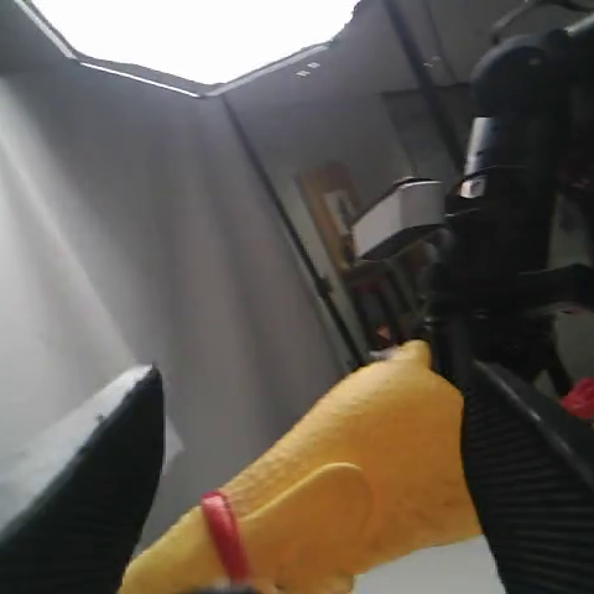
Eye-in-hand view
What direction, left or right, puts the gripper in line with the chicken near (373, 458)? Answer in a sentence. To grasp the chicken near (373, 458), the jaws have to slide right.
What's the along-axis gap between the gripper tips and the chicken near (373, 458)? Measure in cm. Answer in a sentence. Along the tool axis, the chicken near (373, 458) sits beyond the tool tip by 9.2 cm.
